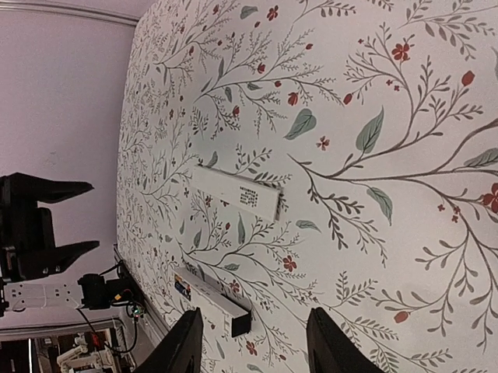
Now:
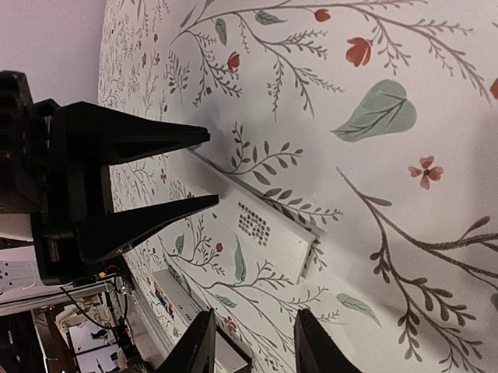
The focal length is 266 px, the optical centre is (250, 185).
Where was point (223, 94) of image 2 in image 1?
[230, 130]
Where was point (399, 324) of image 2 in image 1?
[329, 226]
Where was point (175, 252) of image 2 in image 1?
[193, 248]
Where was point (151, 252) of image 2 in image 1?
[169, 261]
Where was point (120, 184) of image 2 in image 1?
[142, 214]
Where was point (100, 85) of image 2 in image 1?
[122, 137]
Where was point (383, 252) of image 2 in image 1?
[312, 187]
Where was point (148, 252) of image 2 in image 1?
[166, 262]
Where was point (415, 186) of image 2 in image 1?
[320, 151]
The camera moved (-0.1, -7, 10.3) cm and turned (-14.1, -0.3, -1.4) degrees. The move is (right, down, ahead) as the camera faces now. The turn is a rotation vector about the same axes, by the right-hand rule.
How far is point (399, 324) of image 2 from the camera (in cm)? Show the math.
Same point in image 1: (329, 226)
Lens distortion: too large to triangulate
Estimated depth ~ 8.5 cm
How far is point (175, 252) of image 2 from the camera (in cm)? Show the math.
Same point in image 1: (193, 248)
Lens distortion: small
Corrected for the turn = (193, 248) rotated by (14.1, 0.3, 1.4) degrees = (195, 180)
Parallax in y = 180 - 252 = -72 px
Pixels from centre = 180 - 185 = -5 px
Depth = (focal length * move down - pixels from centre * move ahead) / parallax = (266 * (-7) - (-5) * 10.3) / (-72) = (-1862 - (-51.5)) / (-72) = -1810.5 / (-72) = 25.1 cm
